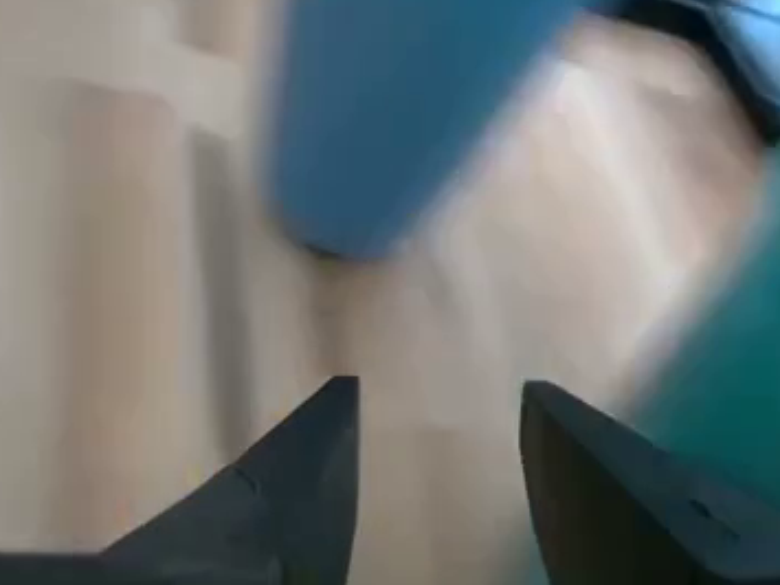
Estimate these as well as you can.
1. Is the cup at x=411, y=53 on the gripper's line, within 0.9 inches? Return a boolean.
false
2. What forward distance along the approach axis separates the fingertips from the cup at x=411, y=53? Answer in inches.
2.9 inches
